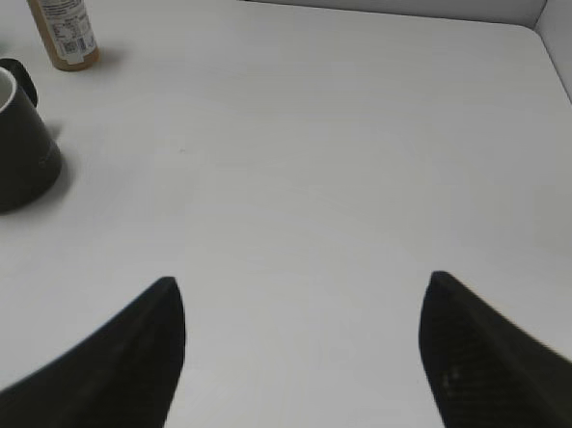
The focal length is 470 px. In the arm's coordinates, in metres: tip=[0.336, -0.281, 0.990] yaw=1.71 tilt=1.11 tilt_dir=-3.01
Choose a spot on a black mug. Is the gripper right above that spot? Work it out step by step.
Black mug: pixel (31, 164)
Spot straight below the gripper: below the image
Gap right in the image ~ -0.211 m
Gap up in the image ~ 0.217 m
Image right, in the arm's axes = (cos(yaw), sin(yaw)) = (cos(1.71), sin(1.71)) = (-0.139, 0.990)
Image up, in the arm's axes = (-sin(yaw), cos(yaw)) = (-0.990, -0.139)
Move = gap right * image right + gap up * image up = -0.211 * (-0.139, 0.990) + 0.217 * (-0.990, -0.139) = (-0.186, -0.239) m
Goal = tip + move = (0.336, -0.281) + (-0.186, -0.239) = (0.150, -0.520) m
Distance to move = sqrt((-0.186)**2 + (-0.239)**2) = 0.303 m
Lined up (within 0.02 m)? 0.303 >= 0.02, so no
